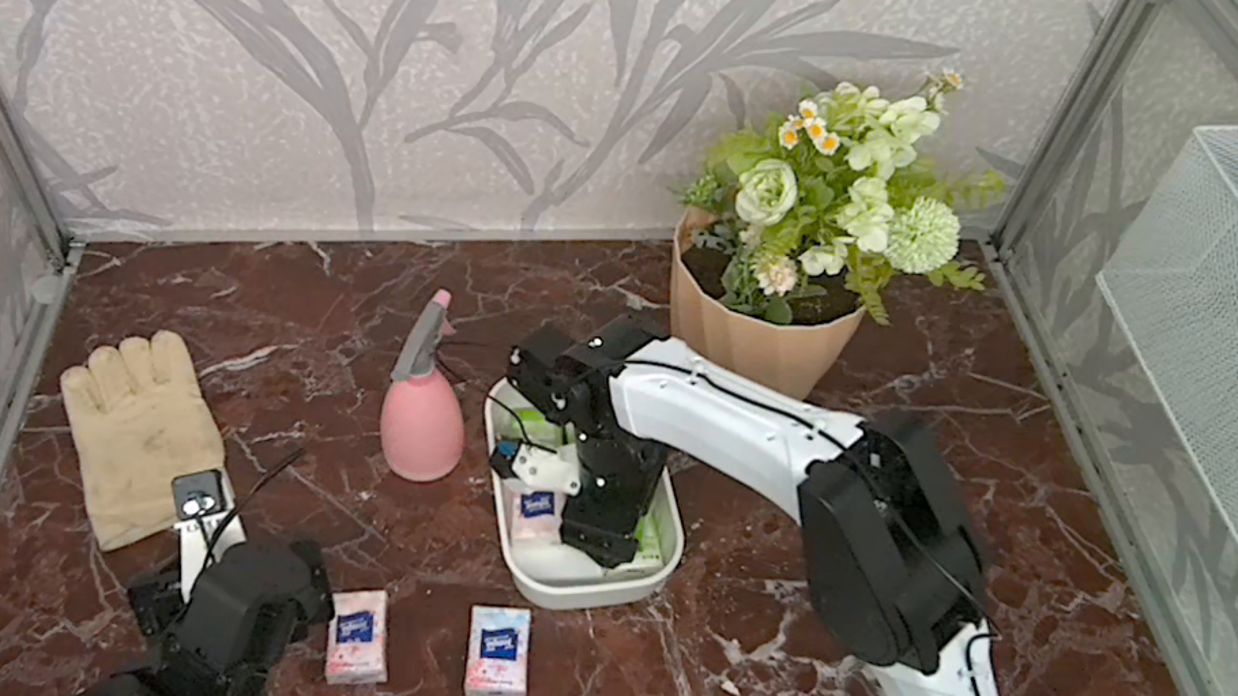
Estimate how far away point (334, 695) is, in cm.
87.7
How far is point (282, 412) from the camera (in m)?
1.075
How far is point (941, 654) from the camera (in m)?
0.587
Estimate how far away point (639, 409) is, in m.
0.699
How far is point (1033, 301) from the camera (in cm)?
122.8
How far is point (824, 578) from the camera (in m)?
0.586
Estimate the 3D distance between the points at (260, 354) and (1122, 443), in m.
0.936
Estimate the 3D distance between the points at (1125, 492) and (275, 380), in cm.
91.5
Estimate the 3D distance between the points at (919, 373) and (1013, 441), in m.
0.115
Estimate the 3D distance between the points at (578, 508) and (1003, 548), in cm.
43.6
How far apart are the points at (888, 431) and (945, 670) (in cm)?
14.5
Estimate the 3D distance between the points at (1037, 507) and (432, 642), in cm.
61.3
